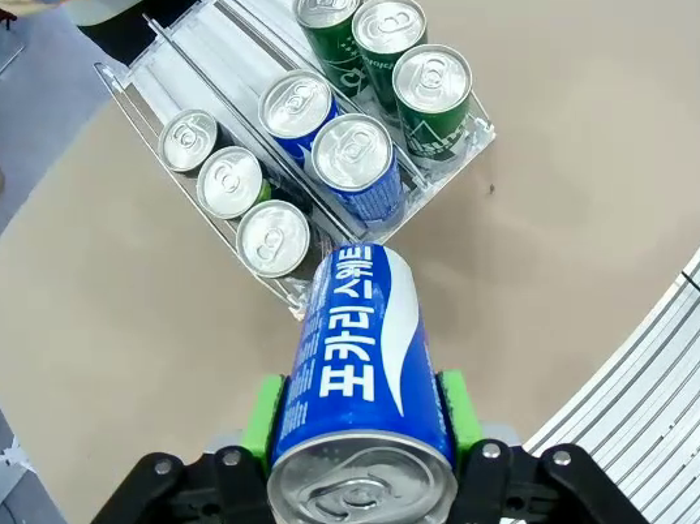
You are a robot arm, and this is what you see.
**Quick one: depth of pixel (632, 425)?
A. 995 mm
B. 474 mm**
B

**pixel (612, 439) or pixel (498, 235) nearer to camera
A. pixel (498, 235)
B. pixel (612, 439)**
A

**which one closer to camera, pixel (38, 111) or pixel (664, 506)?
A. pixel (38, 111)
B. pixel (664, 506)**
B

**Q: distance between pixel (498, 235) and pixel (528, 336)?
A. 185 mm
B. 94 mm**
B

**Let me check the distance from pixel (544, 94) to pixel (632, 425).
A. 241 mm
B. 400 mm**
B

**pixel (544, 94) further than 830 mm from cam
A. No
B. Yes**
A

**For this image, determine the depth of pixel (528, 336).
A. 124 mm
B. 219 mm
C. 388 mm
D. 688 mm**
C

